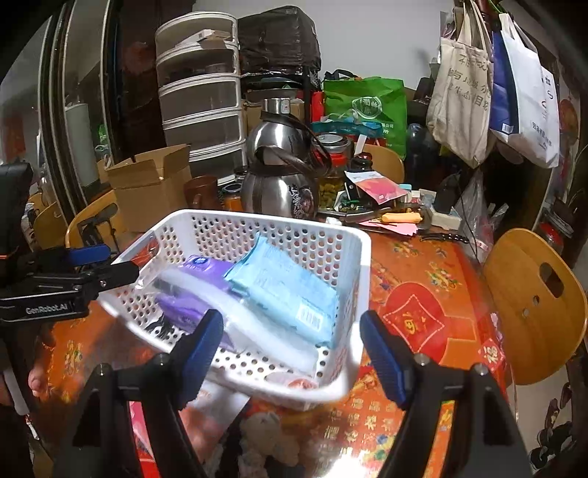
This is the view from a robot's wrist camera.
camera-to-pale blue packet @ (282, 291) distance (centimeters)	24
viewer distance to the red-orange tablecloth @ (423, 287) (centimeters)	34
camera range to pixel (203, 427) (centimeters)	14
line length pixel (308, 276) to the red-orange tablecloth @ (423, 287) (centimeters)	22
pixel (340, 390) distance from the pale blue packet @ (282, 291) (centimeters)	14
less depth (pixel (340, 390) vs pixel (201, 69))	pixel (340, 390)
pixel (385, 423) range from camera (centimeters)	18
